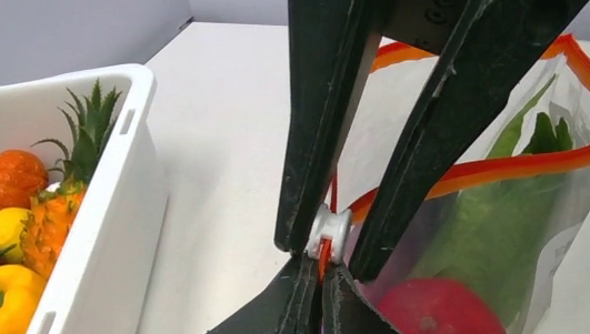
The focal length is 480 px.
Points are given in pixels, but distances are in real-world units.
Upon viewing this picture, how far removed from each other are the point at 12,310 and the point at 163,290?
139 millimetres

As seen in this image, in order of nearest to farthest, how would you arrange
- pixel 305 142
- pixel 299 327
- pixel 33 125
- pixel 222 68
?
1. pixel 299 327
2. pixel 305 142
3. pixel 33 125
4. pixel 222 68

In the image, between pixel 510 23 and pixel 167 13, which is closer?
pixel 510 23

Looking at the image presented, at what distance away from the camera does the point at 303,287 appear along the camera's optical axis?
11.0cm

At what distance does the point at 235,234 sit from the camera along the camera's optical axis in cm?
50.8

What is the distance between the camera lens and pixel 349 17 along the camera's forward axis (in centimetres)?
10.5

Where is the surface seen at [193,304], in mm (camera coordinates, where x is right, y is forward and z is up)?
(-94, 450, -129)

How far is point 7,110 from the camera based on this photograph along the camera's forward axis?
1.726 feet

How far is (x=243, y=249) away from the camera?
49.1cm

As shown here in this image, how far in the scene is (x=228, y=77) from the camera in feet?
2.506

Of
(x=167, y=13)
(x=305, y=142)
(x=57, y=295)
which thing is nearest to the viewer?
(x=305, y=142)

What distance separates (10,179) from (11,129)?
6.0cm

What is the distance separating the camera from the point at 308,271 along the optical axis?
4.78 inches

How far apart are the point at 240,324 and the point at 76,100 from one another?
45.3 centimetres

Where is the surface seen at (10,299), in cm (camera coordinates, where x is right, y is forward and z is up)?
(-20.4, 35.7, -9.6)

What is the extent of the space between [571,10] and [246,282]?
1.334 feet

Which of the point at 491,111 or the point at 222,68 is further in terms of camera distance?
the point at 222,68

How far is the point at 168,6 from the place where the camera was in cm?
92.8

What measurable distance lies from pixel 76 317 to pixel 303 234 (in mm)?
221

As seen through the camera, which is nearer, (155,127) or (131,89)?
(131,89)

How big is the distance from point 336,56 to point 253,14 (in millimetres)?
862

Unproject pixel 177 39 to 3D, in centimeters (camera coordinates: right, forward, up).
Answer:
(-20.6, 89.9, 22.5)

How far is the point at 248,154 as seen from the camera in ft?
1.996
